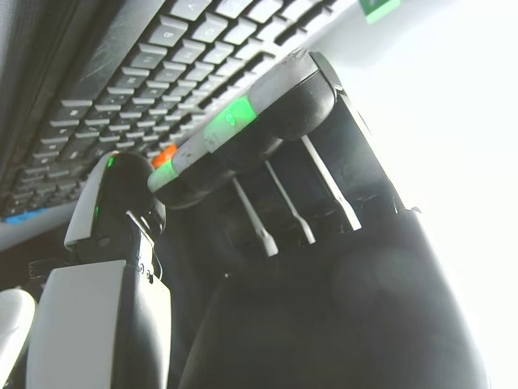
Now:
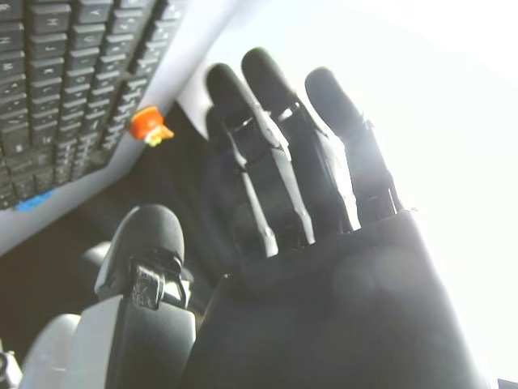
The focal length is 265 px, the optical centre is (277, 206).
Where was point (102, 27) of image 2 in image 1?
[183, 68]
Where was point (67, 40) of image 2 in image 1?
[153, 71]
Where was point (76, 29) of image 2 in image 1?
[165, 64]
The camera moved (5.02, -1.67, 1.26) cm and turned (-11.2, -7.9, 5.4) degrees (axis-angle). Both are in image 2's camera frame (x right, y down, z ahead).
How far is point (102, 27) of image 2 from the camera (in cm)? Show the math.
Same point in image 1: (183, 68)
Lens distortion: small
Without the rotation = (183, 68) rotated by (11.2, 7.9, -5.4) degrees = (197, 11)
Parallax in x = 197 - 102 = 95 px
Pixels from centre = 197 - 277 = -80 px
Depth = (focal length × move right - pixels from centre × move ahead) / parallax = (265 × 5.02 - (-80) × 1.26) / 95 = (1330.3 - (-100.8)) / 95 = 1431.1 / 95 = 15.1 cm
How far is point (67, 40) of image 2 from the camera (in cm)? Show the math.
Same point in image 1: (153, 71)
Lens distortion: small
Without the rotation = (153, 71) rotated by (11.2, 7.9, -5.4) degrees = (168, 21)
Parallax in x = 168 - 67 = 101 px
Pixels from centre = 168 - 277 = -109 px
Depth = (focal length × move right - pixels from centre × move ahead) / parallax = (265 × 5.02 - (-109) × 1.26) / 101 = (1330.3 - (-137.34)) / 101 = 1467.64 / 101 = 14.5 cm
